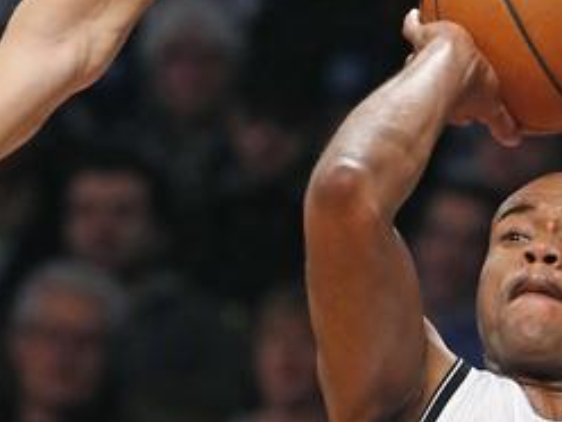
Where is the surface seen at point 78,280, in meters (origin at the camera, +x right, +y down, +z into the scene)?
(-0.71, 0.24, 15.47)

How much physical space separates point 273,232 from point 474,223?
4.92 feet

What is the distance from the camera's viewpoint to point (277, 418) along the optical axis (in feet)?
46.7

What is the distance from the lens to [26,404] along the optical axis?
15.2 meters

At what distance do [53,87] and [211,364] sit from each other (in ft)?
24.6

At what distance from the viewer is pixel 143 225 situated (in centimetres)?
1606

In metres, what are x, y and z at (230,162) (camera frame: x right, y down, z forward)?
(-0.20, -0.19, 17.19)

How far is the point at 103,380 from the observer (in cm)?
1511

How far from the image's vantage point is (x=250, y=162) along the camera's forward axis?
1682cm

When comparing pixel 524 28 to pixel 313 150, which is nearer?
pixel 524 28

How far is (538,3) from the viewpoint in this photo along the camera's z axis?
7884 mm

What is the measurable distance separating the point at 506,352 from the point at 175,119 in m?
9.72

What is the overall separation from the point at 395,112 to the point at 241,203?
8725mm

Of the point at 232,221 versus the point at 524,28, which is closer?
the point at 524,28

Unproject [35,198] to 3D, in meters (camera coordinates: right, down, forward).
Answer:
(-0.92, -0.05, 16.56)

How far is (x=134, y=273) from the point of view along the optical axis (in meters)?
16.0

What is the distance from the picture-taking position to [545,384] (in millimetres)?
7949

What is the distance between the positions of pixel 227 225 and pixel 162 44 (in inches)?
56.5

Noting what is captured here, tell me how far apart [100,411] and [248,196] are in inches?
62.0

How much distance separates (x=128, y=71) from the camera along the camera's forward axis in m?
18.4
